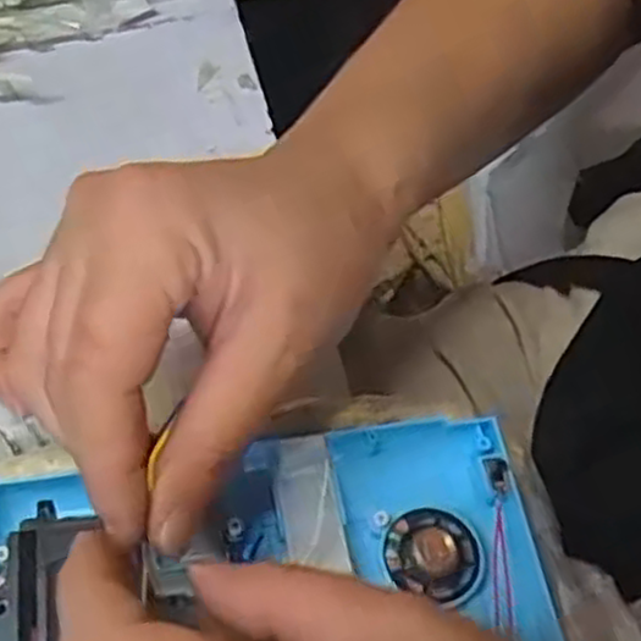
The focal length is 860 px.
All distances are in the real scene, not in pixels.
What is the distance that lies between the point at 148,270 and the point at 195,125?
222mm

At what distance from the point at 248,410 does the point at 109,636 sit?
0.218 feet

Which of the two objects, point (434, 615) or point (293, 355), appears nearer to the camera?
point (434, 615)

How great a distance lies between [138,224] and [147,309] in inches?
0.78

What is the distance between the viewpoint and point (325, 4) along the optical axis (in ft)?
1.675

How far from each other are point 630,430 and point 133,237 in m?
0.236

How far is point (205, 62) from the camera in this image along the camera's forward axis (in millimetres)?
413

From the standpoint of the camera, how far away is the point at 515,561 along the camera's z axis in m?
0.263

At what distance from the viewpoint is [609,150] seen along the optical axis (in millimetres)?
587

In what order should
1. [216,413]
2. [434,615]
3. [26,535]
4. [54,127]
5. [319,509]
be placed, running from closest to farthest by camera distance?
[434,615] < [216,413] < [26,535] < [319,509] < [54,127]

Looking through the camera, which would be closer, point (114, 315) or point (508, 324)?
point (114, 315)

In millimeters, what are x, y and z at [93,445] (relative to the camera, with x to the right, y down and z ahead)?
(-53, 29, 199)

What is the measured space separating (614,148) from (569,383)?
28.2cm

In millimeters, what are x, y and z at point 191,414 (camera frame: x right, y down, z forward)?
(-31, 23, 207)

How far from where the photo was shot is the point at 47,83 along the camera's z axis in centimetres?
40.1

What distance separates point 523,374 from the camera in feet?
1.300

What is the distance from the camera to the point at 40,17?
1.375 ft

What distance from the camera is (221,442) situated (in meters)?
0.209

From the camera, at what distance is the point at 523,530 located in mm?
266

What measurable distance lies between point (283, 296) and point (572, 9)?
0.631 feet

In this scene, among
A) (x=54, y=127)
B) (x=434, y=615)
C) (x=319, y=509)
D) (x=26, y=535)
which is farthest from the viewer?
(x=54, y=127)

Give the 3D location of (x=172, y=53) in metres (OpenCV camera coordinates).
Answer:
(-0.072, -0.131, 0.417)

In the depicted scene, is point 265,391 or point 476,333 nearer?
point 265,391
